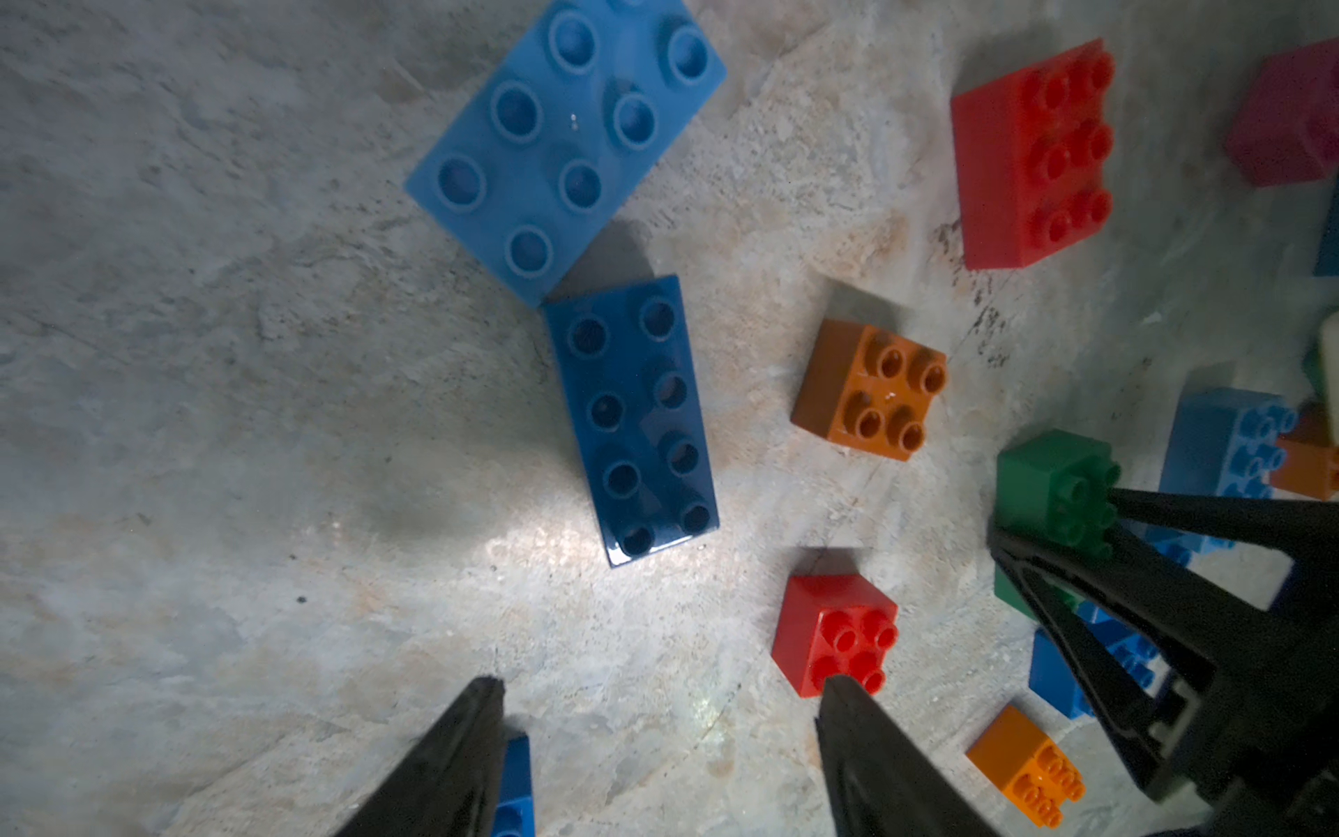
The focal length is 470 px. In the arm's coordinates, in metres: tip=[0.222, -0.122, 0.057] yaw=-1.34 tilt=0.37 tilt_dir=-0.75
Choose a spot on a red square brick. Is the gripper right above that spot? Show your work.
Red square brick: pixel (834, 630)
Spot straight below the gripper: (608, 558)
Gap right in the image ≈ 0.067 m
Gap up in the image ≈ -0.024 m
Image right, in the arm's axes = (cos(yaw), sin(yaw)) = (cos(-1.34), sin(-1.34)) = (0.229, -0.973)
Image up, in the arm's axes = (-sin(yaw), cos(yaw)) = (0.973, 0.229)
Move = gap right · image right + gap up · image up = 0.067 · (0.229, -0.973) + (-0.024) · (0.973, 0.229) = (-0.008, -0.071) m
New position = tip + move = (0.222, -0.122) + (-0.008, -0.071) = (0.214, -0.193) m
Length of the move = √((-0.008)² + (-0.071)²) = 0.071 m
Lined up (within 0.02 m)? 0.071 ≥ 0.02, so no
